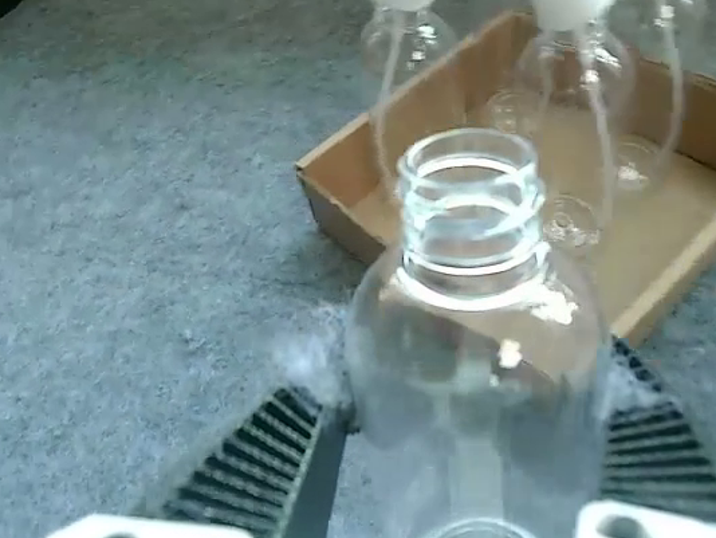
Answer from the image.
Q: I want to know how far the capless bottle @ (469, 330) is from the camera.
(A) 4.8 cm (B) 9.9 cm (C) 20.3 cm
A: B
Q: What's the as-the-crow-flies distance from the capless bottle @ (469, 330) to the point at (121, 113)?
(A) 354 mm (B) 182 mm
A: A
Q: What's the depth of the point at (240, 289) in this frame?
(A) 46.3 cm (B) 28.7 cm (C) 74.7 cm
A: B
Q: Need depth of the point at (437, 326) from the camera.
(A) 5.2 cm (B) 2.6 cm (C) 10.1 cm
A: C
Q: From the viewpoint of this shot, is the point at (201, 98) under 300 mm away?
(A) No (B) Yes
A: A
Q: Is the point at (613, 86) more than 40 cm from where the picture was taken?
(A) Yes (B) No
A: B
